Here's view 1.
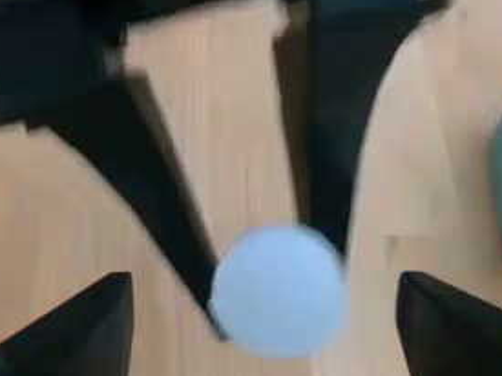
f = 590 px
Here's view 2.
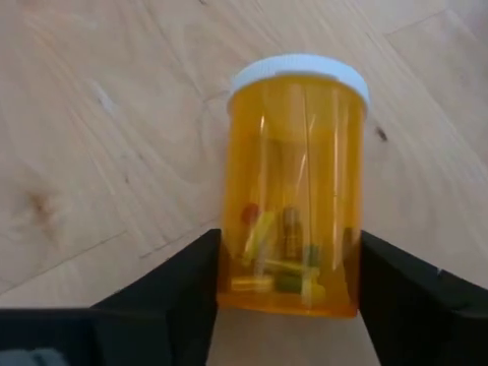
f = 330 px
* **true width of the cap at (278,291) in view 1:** 27mm.
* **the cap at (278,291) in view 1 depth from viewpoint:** 117mm.
